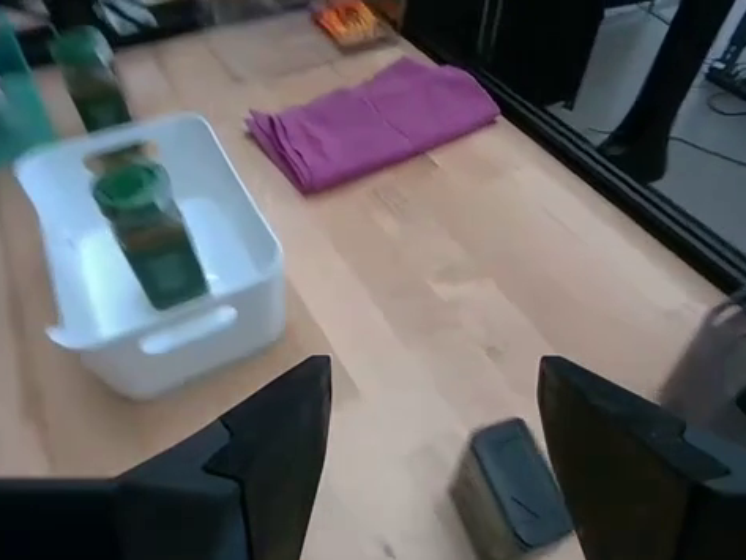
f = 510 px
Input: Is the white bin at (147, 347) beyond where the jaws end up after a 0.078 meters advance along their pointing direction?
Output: Yes
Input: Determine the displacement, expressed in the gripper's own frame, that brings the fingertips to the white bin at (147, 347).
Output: Left 0.150 meters / down 0.083 meters / forward 0.171 meters
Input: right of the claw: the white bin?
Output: No
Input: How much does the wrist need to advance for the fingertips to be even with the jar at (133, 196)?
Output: 0.206 meters
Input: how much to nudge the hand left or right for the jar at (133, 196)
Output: Left 0.160 meters
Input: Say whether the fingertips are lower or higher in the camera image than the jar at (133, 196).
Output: Lower
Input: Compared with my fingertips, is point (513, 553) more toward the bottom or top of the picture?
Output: Bottom
